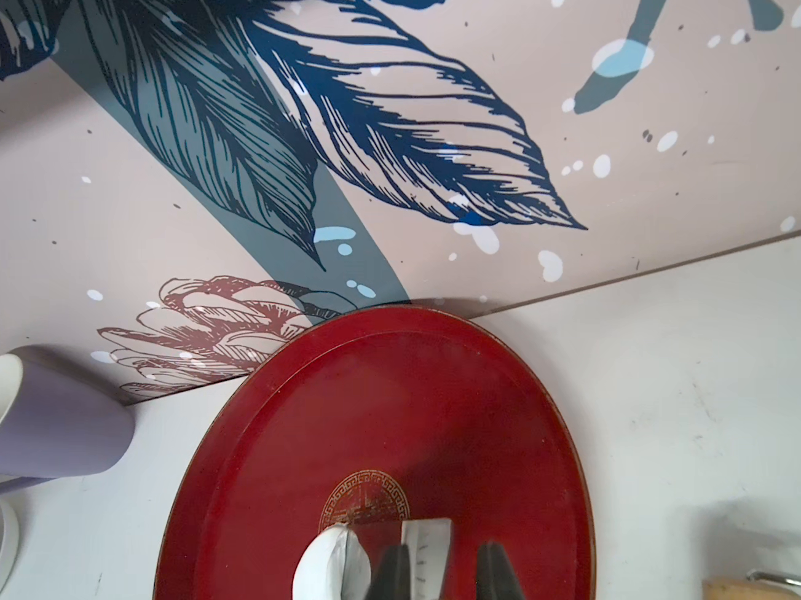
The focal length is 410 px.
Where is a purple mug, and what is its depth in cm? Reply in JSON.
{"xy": [26, 424], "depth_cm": 31.3}
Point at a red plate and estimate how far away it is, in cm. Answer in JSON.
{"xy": [395, 419], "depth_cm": 31.4}
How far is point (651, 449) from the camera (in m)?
0.254
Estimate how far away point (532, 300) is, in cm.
33.5
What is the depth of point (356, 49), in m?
0.196
